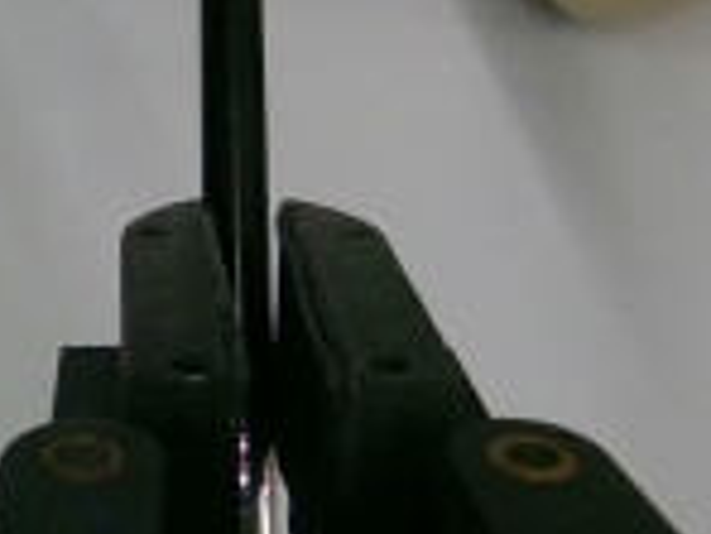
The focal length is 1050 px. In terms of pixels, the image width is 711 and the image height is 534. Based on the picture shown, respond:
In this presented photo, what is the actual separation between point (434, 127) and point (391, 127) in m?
0.011

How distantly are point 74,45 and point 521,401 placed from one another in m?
0.139

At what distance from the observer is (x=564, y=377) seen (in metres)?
0.271

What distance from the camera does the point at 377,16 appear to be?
0.259 m

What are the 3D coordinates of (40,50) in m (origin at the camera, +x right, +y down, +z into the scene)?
(-0.075, -0.052, 0.239)

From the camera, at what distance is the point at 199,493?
0.076 metres

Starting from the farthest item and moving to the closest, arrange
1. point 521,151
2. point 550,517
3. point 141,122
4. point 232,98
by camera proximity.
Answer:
point 521,151, point 141,122, point 232,98, point 550,517

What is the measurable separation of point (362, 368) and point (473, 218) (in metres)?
0.190

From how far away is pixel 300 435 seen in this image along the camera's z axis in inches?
3.41

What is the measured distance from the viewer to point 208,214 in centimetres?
9.3

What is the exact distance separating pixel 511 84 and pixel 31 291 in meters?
0.128

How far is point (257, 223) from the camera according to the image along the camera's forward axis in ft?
0.305

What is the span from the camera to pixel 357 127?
0.258m

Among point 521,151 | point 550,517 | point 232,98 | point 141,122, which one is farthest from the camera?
point 521,151

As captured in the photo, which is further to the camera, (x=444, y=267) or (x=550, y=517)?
(x=444, y=267)

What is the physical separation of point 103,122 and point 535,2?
11.1 cm

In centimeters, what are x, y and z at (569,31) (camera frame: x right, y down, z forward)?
(5.1, -5.9, 27.1)

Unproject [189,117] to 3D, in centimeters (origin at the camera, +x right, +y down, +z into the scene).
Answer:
(-4.0, -3.6, 24.8)

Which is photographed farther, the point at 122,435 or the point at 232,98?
the point at 232,98

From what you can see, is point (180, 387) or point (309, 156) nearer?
point (180, 387)

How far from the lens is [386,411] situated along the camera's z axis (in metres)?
0.077

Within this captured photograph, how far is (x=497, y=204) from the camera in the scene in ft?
0.875

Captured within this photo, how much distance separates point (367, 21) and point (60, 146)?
0.265 feet
